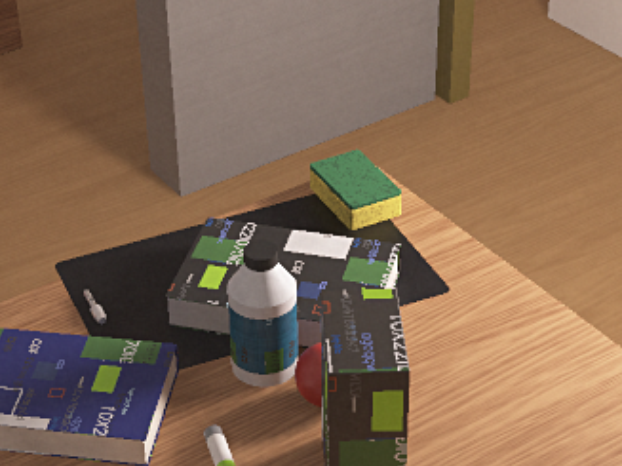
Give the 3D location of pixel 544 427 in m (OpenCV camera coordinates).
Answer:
(0.201, 0.168, 1.334)

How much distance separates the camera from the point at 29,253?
113.71 inches

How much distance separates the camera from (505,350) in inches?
55.76

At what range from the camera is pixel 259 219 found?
158.9cm

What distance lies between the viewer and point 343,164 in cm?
161.4

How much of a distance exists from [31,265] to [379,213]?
1.42 metres

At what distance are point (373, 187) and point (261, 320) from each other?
0.30 metres

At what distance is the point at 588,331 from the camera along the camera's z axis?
1.44 meters

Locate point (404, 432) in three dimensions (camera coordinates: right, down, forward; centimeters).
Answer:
(7.2, 15.5, 118.5)

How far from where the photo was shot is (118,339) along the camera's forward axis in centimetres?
138.2

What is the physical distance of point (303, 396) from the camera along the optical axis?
1.34 meters

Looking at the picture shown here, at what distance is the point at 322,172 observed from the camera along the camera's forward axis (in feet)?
5.26

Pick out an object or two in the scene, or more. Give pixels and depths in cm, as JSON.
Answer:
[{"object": "sponge", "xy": [354, 189], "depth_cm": 157.6}, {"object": "bottle", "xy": [263, 318], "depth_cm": 132.9}, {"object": "box", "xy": [364, 406], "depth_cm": 116.7}, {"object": "marker", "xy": [227, 463], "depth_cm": 127.4}]
